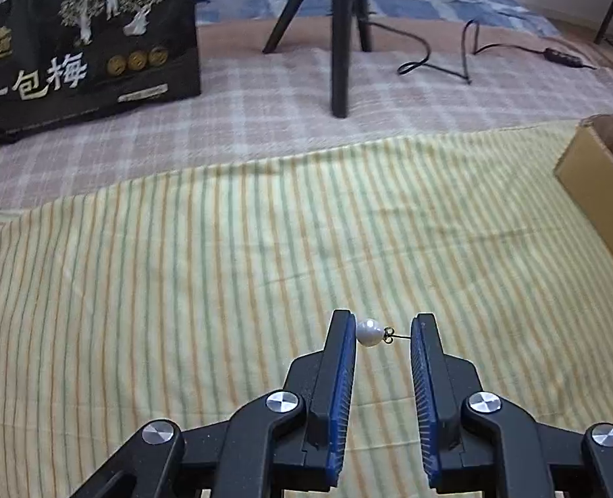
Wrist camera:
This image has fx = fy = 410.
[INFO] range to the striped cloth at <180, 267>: 9.5 inches
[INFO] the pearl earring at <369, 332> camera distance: 4.6 inches
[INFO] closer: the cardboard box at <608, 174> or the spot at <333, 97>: the cardboard box at <608, 174>
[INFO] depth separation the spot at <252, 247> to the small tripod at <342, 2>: 1.9 inches
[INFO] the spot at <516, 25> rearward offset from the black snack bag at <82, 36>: 11.7 inches
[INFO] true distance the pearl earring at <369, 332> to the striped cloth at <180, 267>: 6.2 inches
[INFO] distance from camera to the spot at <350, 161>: 11.9 inches
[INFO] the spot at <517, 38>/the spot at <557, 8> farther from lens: the spot at <557, 8>
